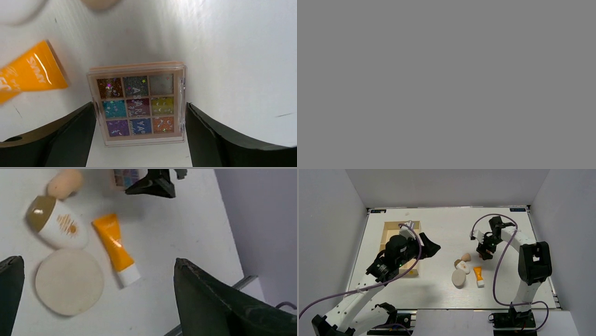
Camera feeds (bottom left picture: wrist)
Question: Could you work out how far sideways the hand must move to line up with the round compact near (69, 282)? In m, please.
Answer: 0.045 metres to the left

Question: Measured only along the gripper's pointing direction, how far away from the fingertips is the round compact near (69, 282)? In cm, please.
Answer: 11.4 centimetres

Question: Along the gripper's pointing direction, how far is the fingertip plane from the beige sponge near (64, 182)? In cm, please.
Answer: 23.7 centimetres

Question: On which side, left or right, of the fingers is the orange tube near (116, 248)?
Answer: right

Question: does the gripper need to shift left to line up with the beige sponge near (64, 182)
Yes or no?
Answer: yes

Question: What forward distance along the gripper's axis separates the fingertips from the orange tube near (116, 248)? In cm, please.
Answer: 19.6 centimetres

